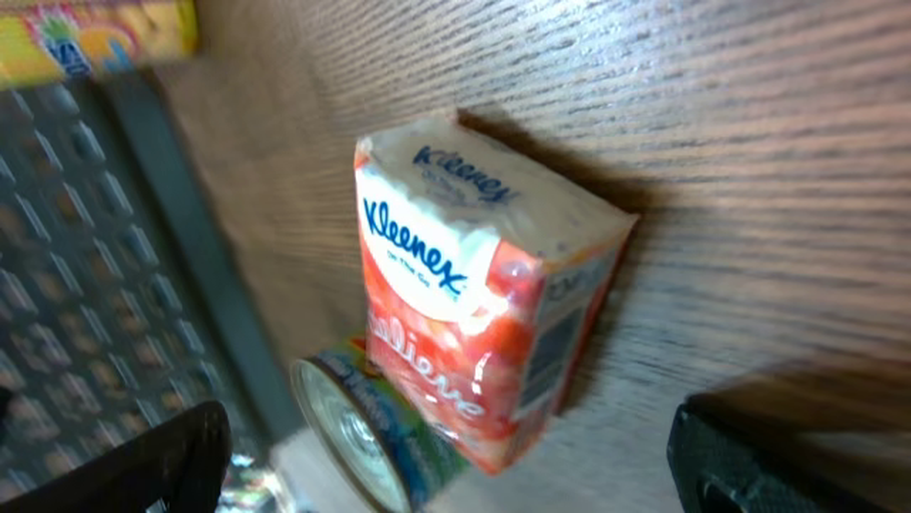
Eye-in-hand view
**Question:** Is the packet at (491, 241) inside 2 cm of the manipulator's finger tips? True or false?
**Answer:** False.

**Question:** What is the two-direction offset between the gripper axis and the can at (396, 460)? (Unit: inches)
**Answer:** Shift 0.7 in left and 1.9 in down.

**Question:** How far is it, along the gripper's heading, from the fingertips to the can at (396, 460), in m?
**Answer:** 0.034 m from the fingertips.

